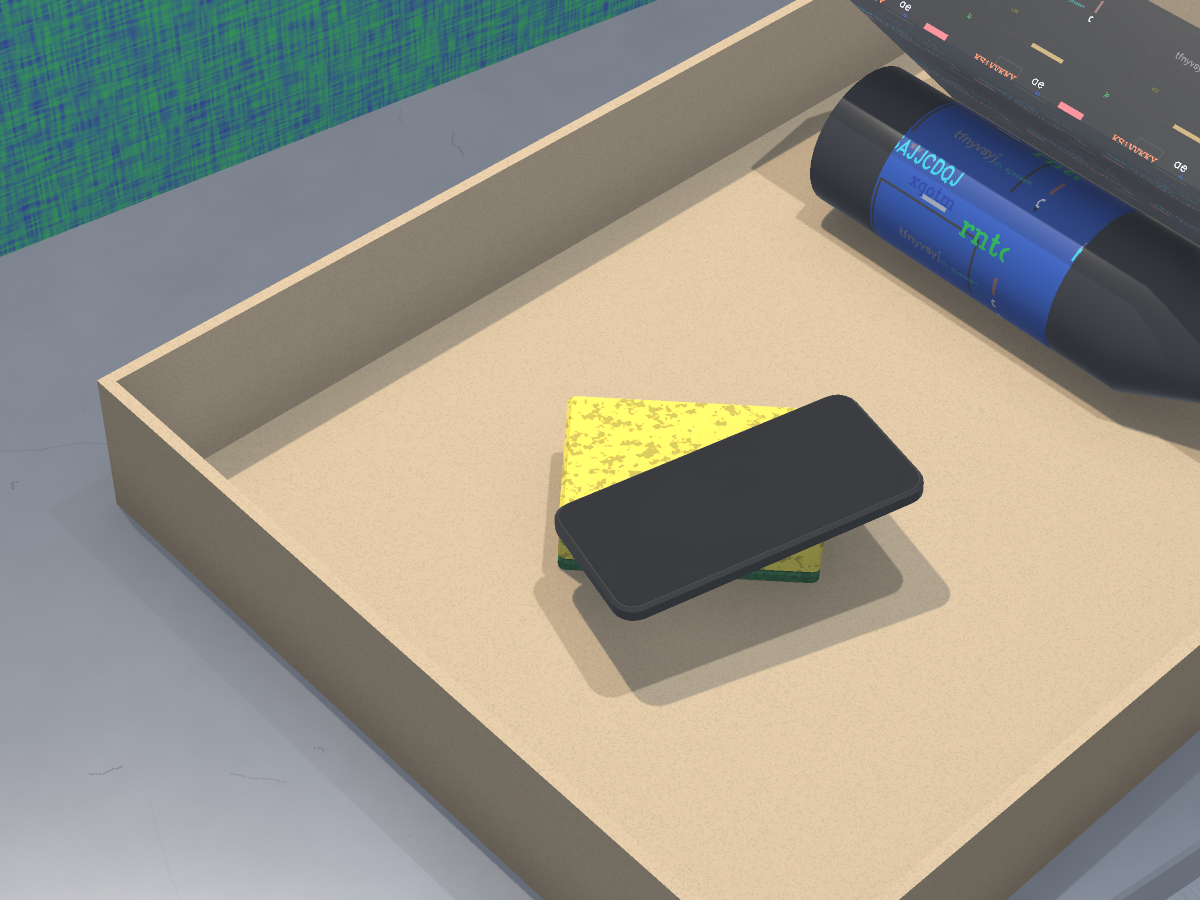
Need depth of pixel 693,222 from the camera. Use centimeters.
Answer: Approximately 119.8 centimeters
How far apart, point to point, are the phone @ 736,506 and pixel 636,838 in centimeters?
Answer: Approximately 14.8 centimeters
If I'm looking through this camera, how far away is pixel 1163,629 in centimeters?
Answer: Approximately 101.6 centimeters
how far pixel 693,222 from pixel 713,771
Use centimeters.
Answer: Approximately 34.5 centimeters
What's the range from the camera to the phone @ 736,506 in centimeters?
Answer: Approximately 98.9 centimeters
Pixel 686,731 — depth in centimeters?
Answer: Approximately 96.8 centimeters
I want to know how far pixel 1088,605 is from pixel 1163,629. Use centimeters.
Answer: Approximately 3.3 centimeters
